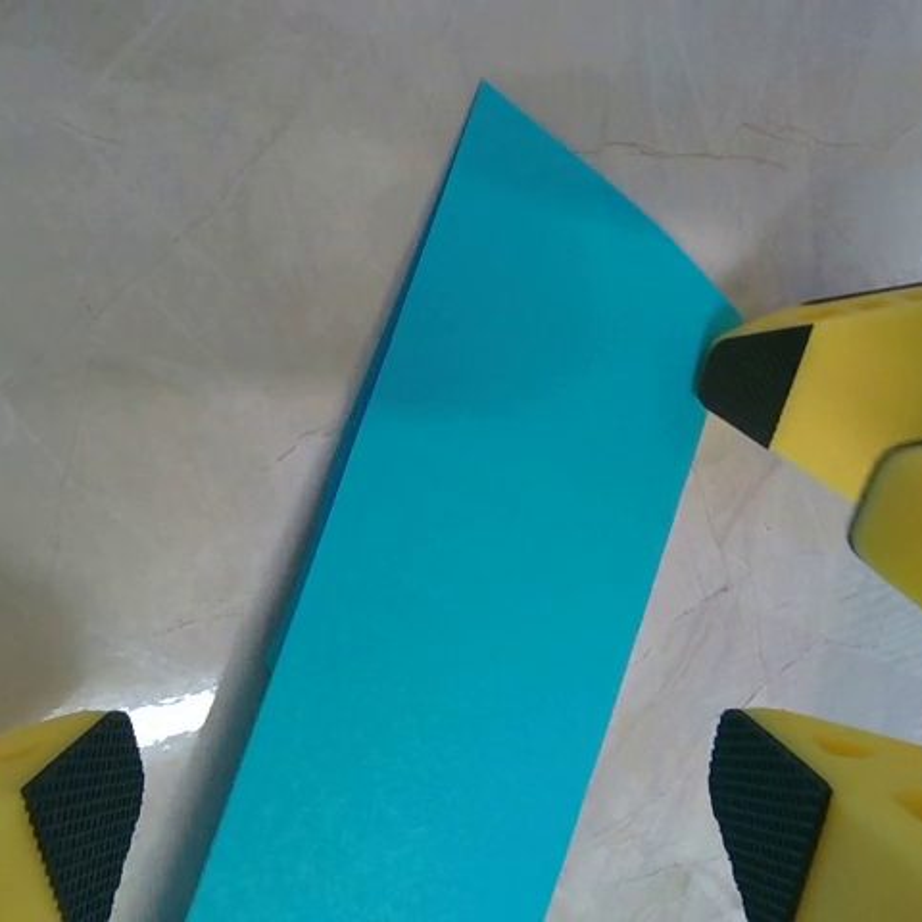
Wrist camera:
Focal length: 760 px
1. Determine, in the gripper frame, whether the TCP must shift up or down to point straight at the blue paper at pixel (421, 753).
Down.
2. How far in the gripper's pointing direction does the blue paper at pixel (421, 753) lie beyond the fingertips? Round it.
About 0.04m.
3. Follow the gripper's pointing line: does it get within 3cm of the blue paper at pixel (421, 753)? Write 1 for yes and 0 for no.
0
